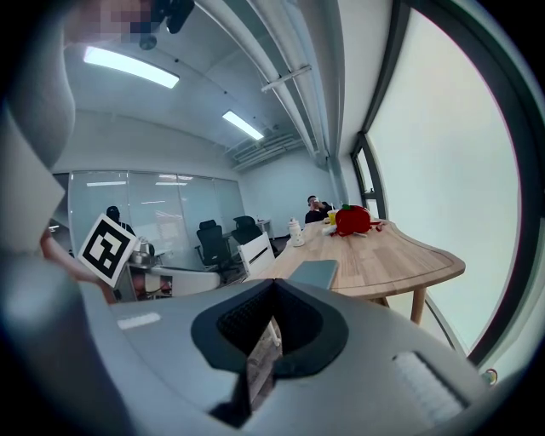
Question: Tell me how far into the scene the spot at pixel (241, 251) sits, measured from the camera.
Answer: about 0.70 m

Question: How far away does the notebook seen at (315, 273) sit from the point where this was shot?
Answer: about 0.41 m

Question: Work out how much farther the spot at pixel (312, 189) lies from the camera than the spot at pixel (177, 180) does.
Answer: about 1.10 m

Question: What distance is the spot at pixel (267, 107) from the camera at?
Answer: about 2.39 m

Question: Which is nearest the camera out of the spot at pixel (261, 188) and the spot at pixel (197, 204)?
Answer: the spot at pixel (197, 204)

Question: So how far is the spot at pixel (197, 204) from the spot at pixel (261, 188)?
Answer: about 2.09 m

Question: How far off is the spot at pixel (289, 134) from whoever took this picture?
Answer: about 3.30 m

